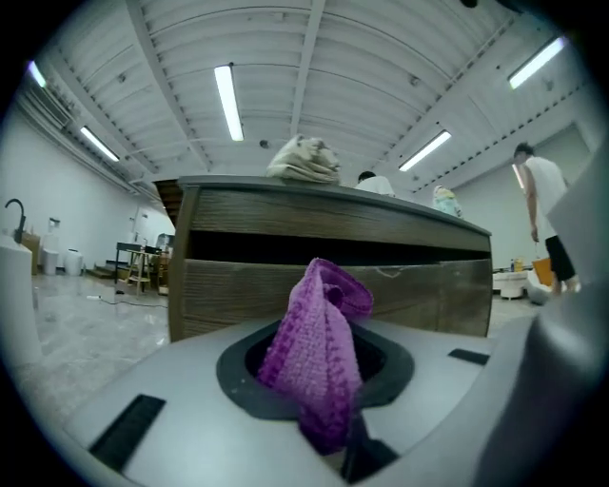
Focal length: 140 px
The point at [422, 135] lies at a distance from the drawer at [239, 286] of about 317 cm.
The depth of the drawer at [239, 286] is 13 cm.
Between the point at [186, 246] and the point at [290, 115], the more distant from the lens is the point at [290, 115].
